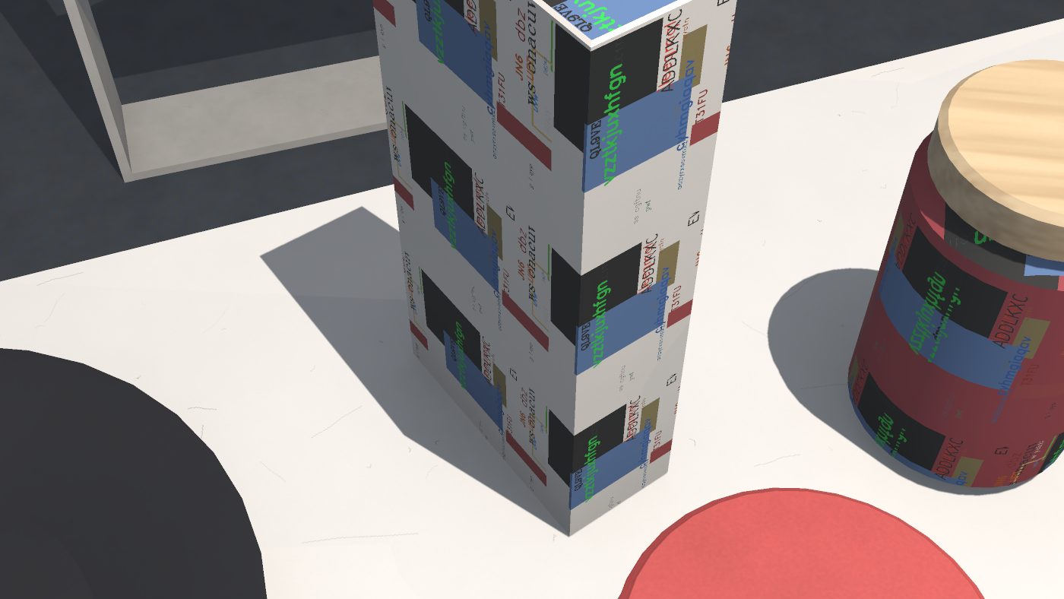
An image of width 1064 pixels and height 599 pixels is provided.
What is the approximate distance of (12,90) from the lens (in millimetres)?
1888

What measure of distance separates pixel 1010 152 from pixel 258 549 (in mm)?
218

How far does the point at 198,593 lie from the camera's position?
0.336m

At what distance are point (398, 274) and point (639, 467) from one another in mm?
117

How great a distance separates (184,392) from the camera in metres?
0.395

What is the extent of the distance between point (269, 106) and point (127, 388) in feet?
4.997

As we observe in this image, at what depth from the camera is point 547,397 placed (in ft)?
1.068

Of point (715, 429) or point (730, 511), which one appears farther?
point (715, 429)

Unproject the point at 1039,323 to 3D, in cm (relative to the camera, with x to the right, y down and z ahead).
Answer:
(12.5, 0.6, 31.0)

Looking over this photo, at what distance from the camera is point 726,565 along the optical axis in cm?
24.0

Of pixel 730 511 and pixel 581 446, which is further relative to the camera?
pixel 581 446

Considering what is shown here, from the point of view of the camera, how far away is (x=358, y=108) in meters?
1.840

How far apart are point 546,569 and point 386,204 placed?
0.156m

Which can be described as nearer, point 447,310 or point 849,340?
point 447,310

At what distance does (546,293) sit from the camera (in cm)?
29.6

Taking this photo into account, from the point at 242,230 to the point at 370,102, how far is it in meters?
1.439

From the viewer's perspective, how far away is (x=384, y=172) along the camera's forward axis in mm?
1771

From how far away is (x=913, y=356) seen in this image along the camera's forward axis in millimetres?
342

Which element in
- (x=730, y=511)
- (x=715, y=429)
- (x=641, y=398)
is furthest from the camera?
(x=715, y=429)

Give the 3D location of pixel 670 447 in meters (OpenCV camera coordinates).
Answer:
(0.040, 0.043, 0.365)

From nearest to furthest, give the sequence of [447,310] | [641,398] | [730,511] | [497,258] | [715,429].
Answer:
[730,511], [497,258], [641,398], [447,310], [715,429]

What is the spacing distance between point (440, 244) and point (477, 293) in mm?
18

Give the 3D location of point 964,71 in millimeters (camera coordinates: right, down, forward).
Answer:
(171, -90, 498)
